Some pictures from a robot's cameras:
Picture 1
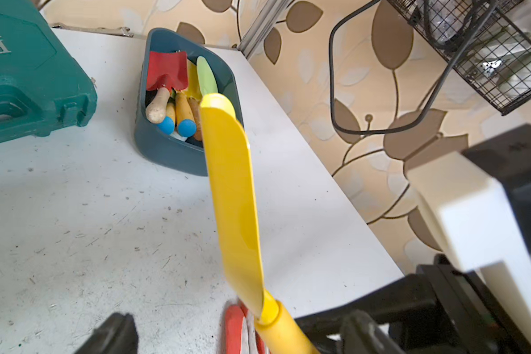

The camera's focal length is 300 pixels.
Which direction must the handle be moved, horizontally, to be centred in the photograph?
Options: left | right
right
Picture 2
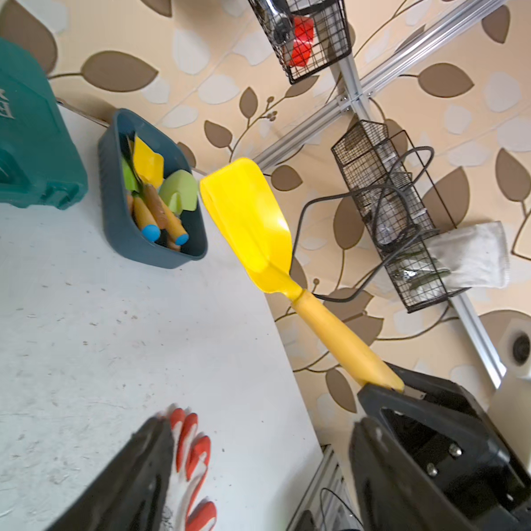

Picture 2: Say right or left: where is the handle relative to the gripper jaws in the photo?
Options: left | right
right
